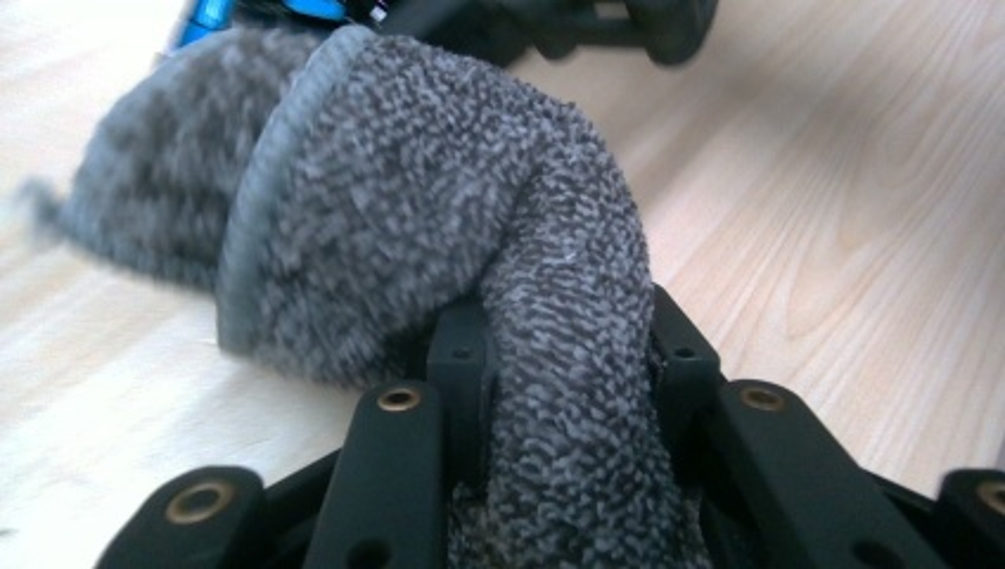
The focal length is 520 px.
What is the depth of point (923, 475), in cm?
14.9
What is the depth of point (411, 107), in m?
0.073
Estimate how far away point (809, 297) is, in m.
0.162
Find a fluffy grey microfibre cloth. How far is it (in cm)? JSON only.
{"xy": [340, 178], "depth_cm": 7.1}
